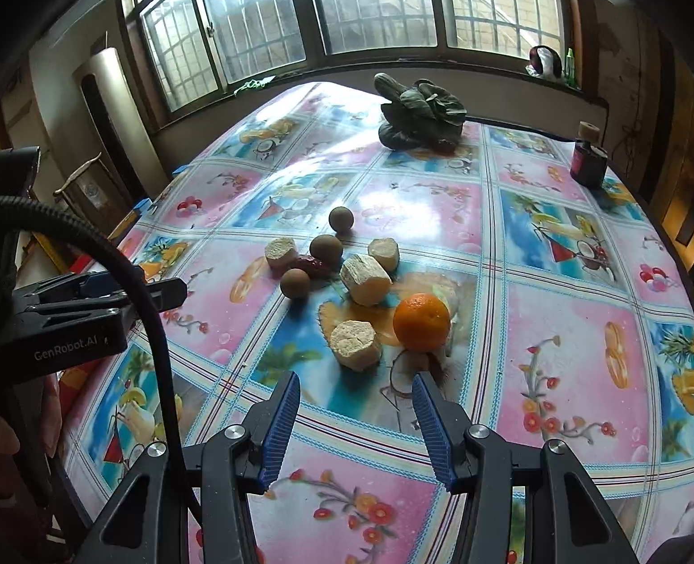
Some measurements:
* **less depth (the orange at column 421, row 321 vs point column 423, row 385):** Point column 423, row 385.
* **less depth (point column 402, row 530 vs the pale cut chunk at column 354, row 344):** Point column 402, row 530.
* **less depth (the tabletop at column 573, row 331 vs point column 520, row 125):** The tabletop at column 573, row 331.
